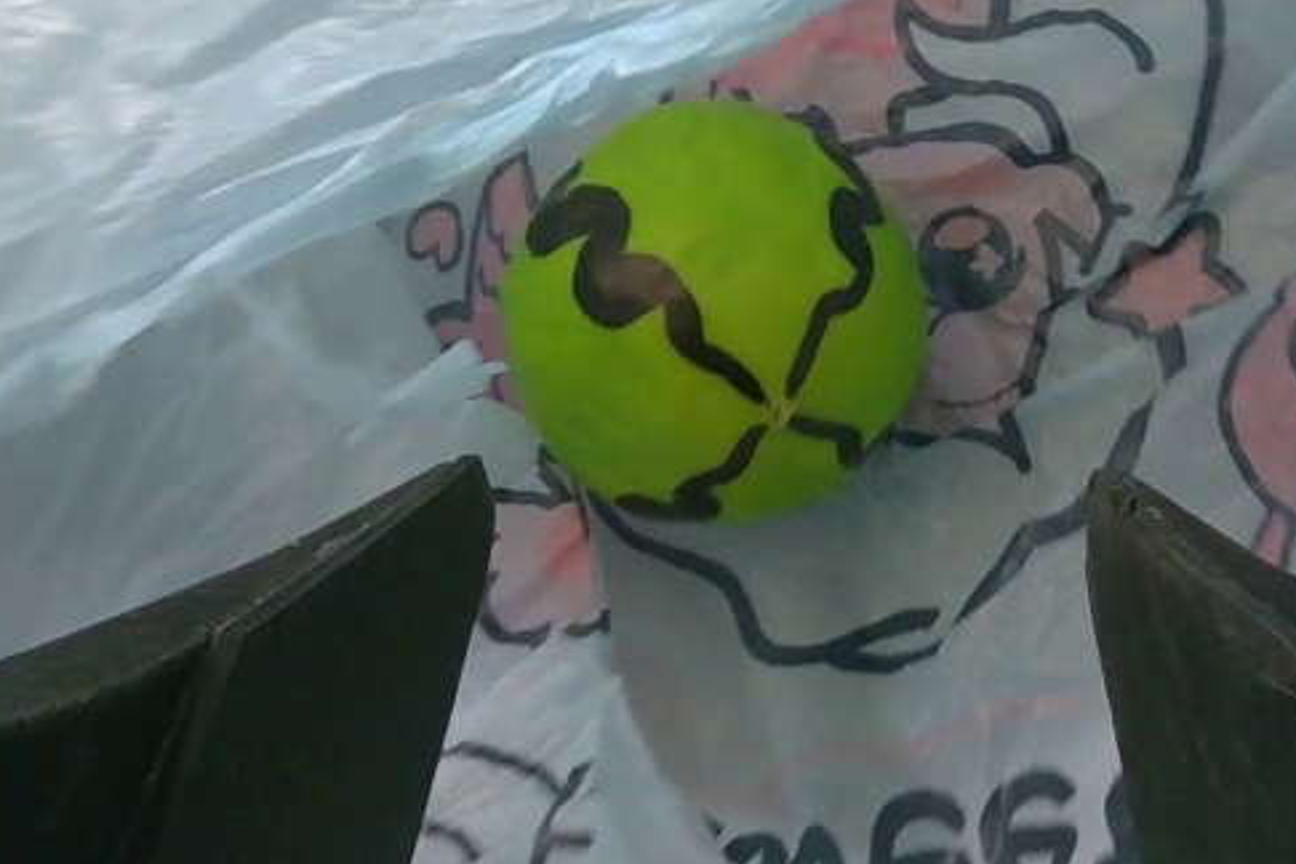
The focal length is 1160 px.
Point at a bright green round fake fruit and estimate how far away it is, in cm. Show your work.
Position in the image: (713, 313)
Opposite edges: (565, 466), (858, 173)
Apparent size = sqrt((858 - 565)^2 + (466 - 173)^2) = 414 px
True size ≈ 7.5 cm
Distance from the camera = focal length * true size / apparent size = 1160 * 7.5 / 414 = 21.0 cm
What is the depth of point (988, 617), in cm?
23.0
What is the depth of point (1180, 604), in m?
0.109
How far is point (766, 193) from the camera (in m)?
0.198
